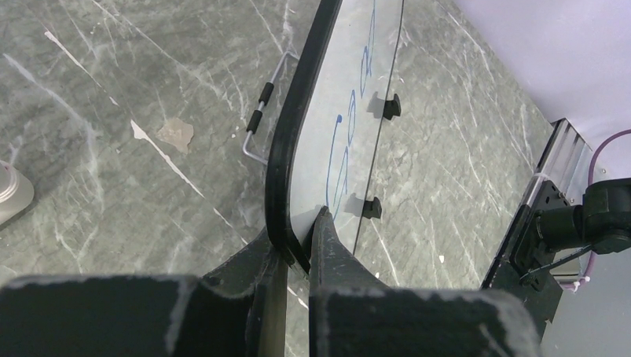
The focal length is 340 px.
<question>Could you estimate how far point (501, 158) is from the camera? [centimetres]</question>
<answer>Approximately 56.4 centimetres</answer>
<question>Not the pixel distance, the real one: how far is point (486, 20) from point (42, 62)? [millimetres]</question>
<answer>Approximately 709 millimetres</answer>
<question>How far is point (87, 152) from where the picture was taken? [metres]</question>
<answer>Approximately 0.302 metres</answer>
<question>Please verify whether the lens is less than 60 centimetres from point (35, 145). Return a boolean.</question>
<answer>True</answer>
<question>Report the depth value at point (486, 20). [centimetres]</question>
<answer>Approximately 65.6 centimetres</answer>
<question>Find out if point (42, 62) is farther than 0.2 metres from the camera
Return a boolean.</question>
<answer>True</answer>
